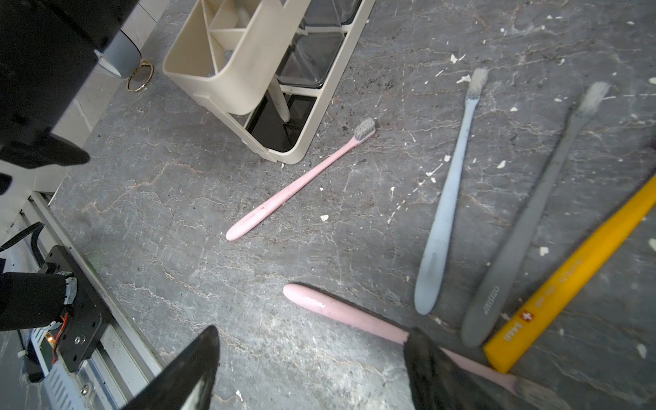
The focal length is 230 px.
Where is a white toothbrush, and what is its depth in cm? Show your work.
Location: (434, 261)
Edge pixels: (421, 314), (477, 68)
Size in pixels = √((477 − 421)² + (314 − 68)²) = 252 px
True size ≈ 18.6 cm
Distance from the camera = focal length × true size / size in pixels = 230 × 18.6 / 252 = 17.0 cm
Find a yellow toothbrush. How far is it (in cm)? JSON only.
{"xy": [511, 342], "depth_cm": 13.8}
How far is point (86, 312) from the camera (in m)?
0.289
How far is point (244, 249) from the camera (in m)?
0.239
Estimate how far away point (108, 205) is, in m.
0.355
